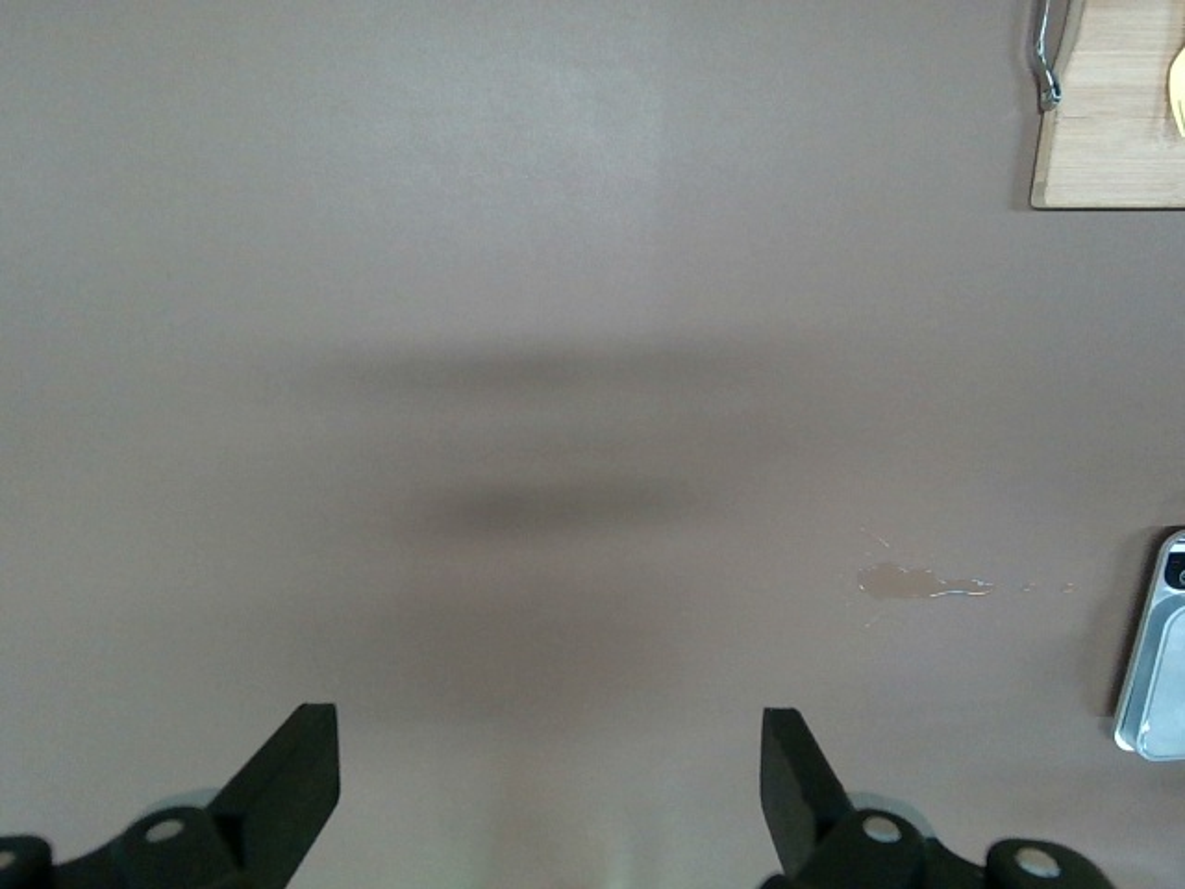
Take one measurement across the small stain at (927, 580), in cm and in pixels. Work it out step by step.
Real size ≈ 10.0 cm
Edge pixels: (858, 580), (980, 580)
Size in pixels = 980 - 858 = 122 px
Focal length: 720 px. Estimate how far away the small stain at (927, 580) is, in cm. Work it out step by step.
Distance from the camera = focal length · real size / size in pixels = 720 · 10.0 / 122 = 59.0 cm
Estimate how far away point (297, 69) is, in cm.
42.9
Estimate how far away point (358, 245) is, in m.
0.462
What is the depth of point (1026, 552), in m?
0.560
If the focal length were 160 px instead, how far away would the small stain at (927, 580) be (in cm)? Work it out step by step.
Distance from the camera = focal length · real size / size in pixels = 160 · 10.0 / 122 = 13.1 cm
